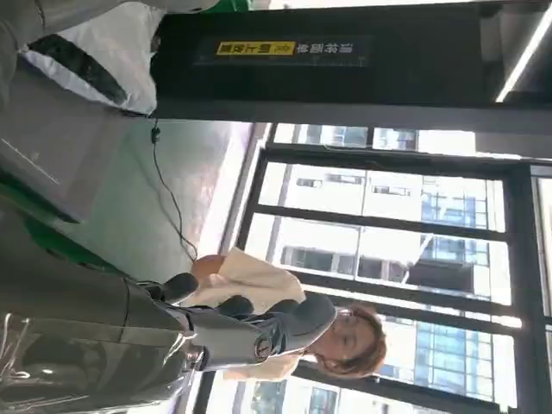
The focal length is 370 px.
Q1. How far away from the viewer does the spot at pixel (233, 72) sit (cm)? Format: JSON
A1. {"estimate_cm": 41.9}

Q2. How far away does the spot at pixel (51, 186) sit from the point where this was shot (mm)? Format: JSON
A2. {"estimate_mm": 363}

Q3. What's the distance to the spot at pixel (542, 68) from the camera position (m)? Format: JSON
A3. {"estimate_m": 0.354}

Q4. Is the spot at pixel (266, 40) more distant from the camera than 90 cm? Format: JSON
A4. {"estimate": false}

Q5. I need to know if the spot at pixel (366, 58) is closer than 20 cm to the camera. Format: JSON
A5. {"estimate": false}

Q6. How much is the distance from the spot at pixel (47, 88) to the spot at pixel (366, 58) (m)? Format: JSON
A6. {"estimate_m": 0.318}

